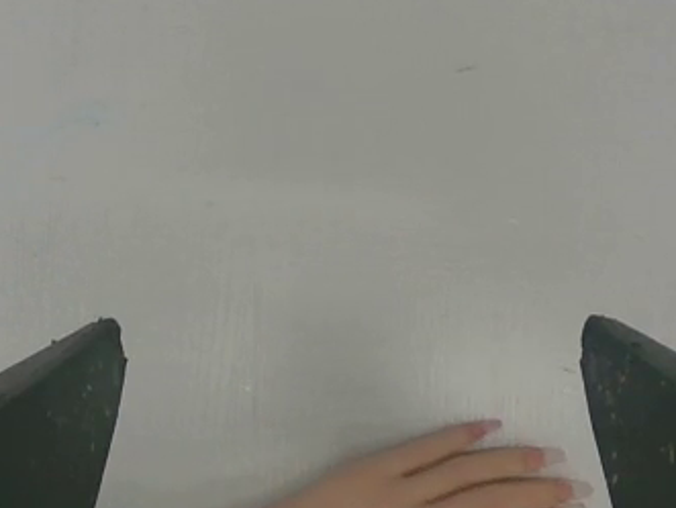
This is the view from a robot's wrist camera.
Depth reading at pixel (632, 264)?

It's about 16.9 inches away.

For this image, determine the depth of pixel (646, 313).

16.8 inches.

what depth is pixel (113, 88) at

17.4 inches, roughly.

I'd like the distance from the camera to pixel (111, 470).

16.6 inches, roughly.

In this picture, how far from the camera is pixel (376, 258)?

Somewhere near 16.9 inches.

Estimate how far from the lens pixel (303, 229) is.

17.0 inches.

